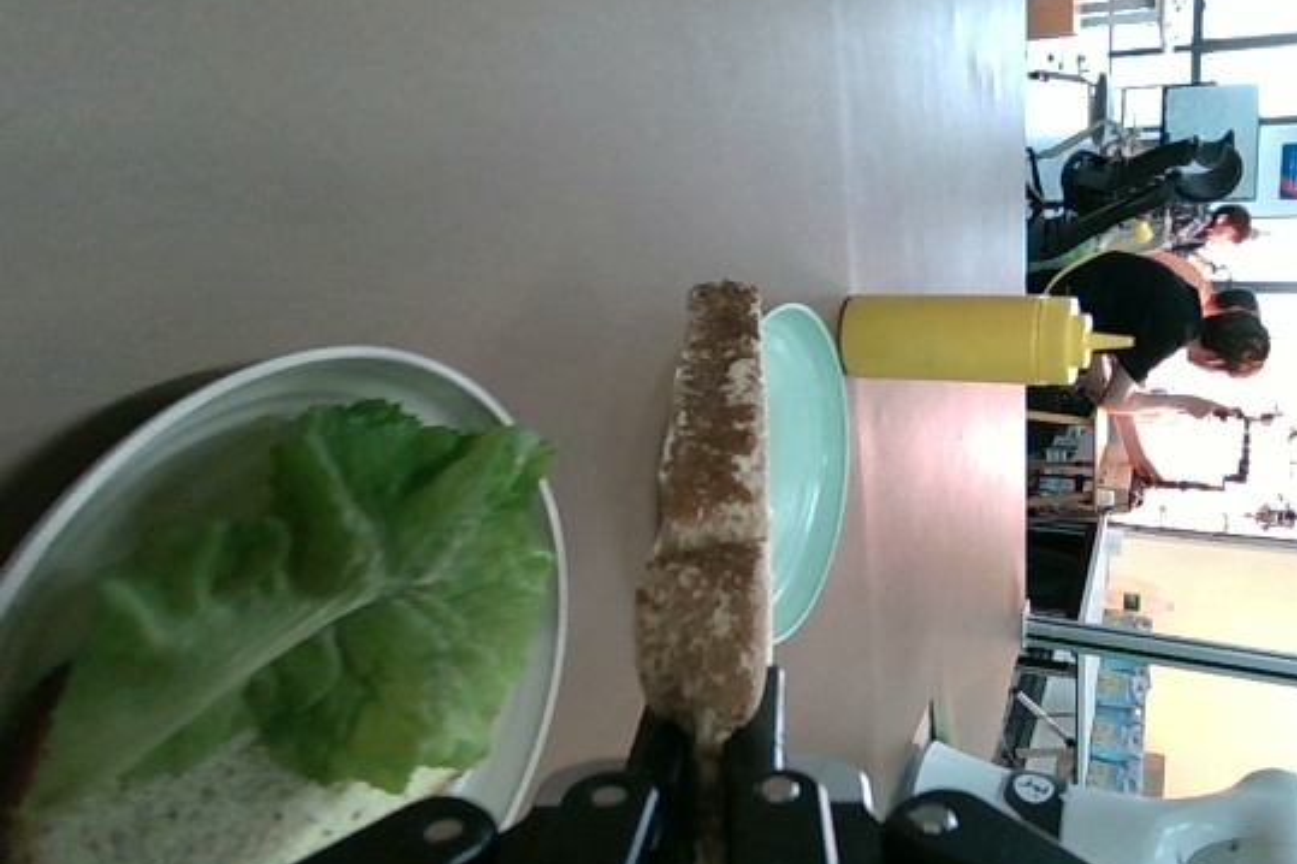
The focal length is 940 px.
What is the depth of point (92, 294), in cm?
22.5
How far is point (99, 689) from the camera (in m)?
0.206
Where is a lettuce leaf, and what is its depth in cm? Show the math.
Location: (354, 622)
Edges: (99, 610), (546, 586)
Apparent size = sqrt((546 - 99)^2 + (610 - 586)^2) = 448 px
Physical size: about 12.8 cm
Depth = focal length * physical size / apparent size = 940 * 12.8 / 448 = 26.9 cm
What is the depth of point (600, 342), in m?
0.424
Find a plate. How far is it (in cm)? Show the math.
Location: (804, 376)
Edges: (802, 306), (813, 602)
Apparent size = sqrt((813 - 802)^2 + (602 - 306)^2) = 296 px
Physical size: about 19.3 cm
Depth = focal length * physical size / apparent size = 940 * 19.3 / 296 = 61.3 cm
